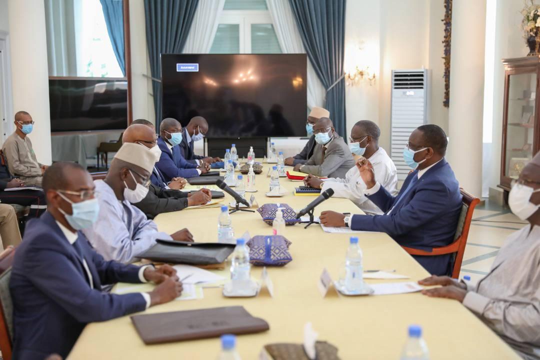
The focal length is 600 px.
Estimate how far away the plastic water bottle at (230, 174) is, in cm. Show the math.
Endpoints: (230, 159), (230, 186)
True span ~ 24.2 cm
Span in the image = 186 - 159 = 27 px
Distance from the camera = focal length * true span / span in the image = 600 * 24.2 / 27 = 537.8 cm
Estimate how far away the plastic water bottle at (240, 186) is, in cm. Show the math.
Endpoints: (241, 174), (242, 196)
True span ~ 18.5 cm
Span in the image = sqrt((242 - 241)**2 + (196 - 174)**2) = 22 px
Distance from the camera = focal length * true span / span in the image = 600 * 18.5 / 22 = 504.5 cm
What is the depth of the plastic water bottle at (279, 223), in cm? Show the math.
Endpoints: (280, 207), (278, 234)
True span ~ 15.0 cm
Span in the image = sqrt((280 - 278)**2 + (234 - 207)**2) = 27 px
Distance from the camera = focal length * true span / span in the image = 600 * 15.0 / 27 = 333.3 cm
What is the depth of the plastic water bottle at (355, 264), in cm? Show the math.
Endpoints: (354, 236), (353, 291)
True span ~ 21.2 cm
Span in the image = sqrt((354 - 353)**2 + (291 - 236)**2) = 55 px
Distance from the camera = focal length * true span / span in the image = 600 * 21.2 / 55 = 231.3 cm
